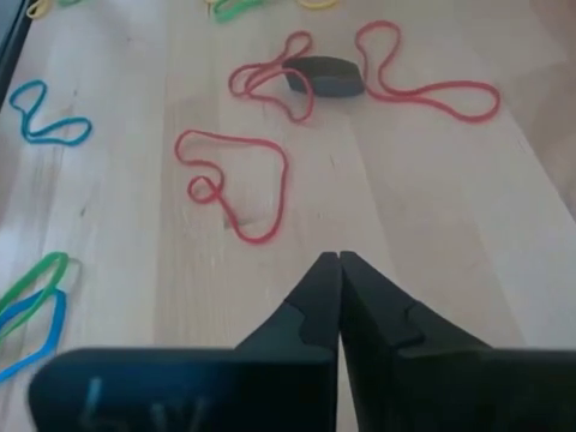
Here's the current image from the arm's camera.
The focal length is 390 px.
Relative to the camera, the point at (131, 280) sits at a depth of 0.248 m.
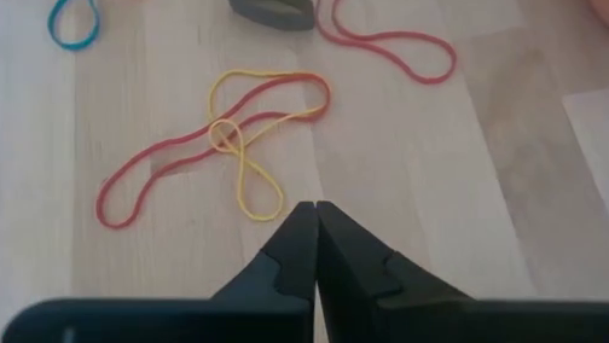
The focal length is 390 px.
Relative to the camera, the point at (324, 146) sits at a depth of 0.222 m.
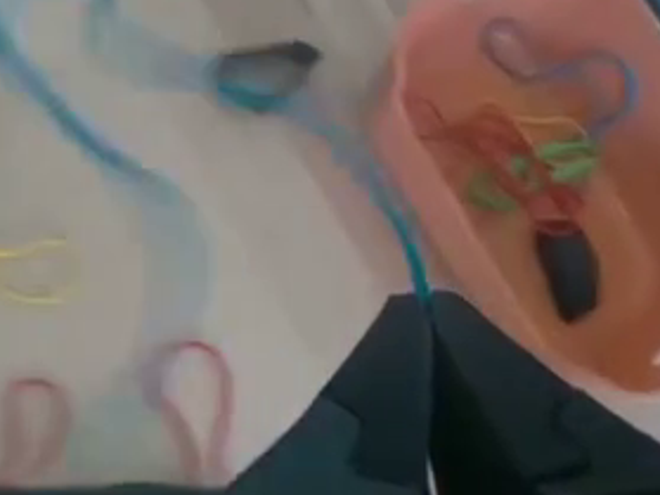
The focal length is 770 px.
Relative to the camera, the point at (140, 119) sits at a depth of 0.361 m.
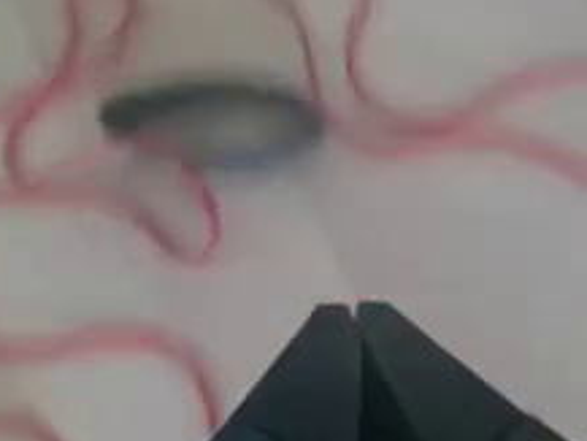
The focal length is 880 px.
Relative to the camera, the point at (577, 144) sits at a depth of 0.229 m.
